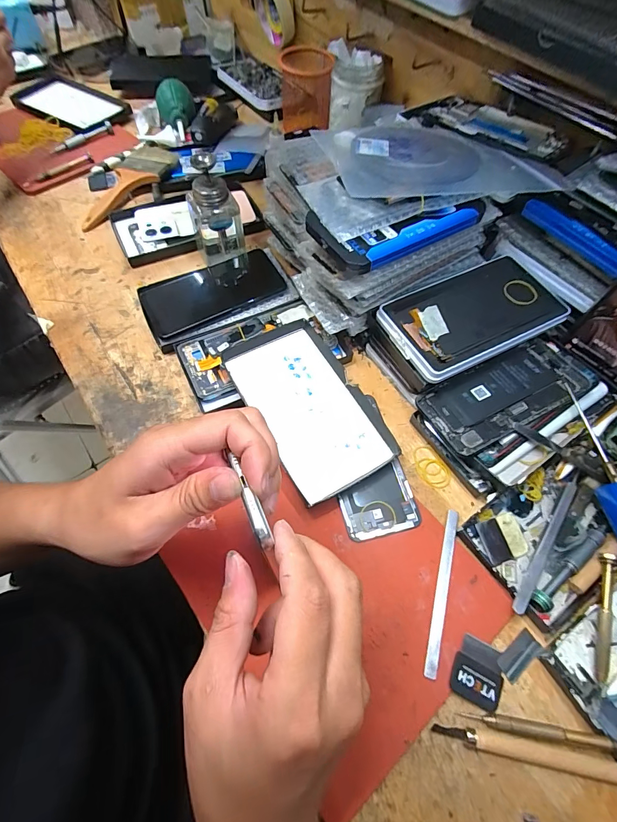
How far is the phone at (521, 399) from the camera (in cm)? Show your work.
Edges: (439, 437), (587, 367)
Physical size across the line of sight: about 16.2 cm
Size in the image = sqrt((587 - 439)^2 + (437 - 367)^2) = 164 px
Focal length: about 380 px
Depth = focal length * physical size / size in the image = 380 * 16.2 / 164 = 37.5 cm
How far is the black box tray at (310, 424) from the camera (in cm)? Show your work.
Edges: (264, 333), (357, 484)
Physical size across the line of sight: about 17.6 cm
Size in the image = sqrt((357 - 264)^2 + (484 - 333)^2) = 177 px
Depth = focal length * physical size / size in the image = 380 * 17.6 / 177 = 37.8 cm
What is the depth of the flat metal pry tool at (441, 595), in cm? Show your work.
Edges: (454, 510), (429, 680)
Physical size across the line of sight: about 14.2 cm
Size in the image = sqrt((454 - 429)^2 + (680 - 510)^2) = 172 px
Depth = focal length * physical size / size in the image = 380 * 14.2 / 172 = 31.4 cm
